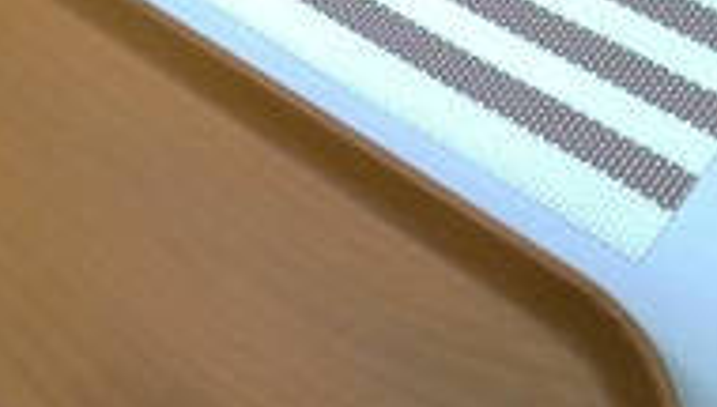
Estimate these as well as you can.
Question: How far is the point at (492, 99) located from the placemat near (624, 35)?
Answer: ~37 mm

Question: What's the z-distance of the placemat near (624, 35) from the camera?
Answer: ~204 mm

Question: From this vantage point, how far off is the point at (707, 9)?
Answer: ~209 mm

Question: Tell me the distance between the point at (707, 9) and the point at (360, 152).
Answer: ~98 mm

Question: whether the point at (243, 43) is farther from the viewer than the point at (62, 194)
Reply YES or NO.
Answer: YES

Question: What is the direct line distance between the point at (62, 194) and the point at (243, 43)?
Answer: ~59 mm

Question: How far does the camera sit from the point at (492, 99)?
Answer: ~193 mm

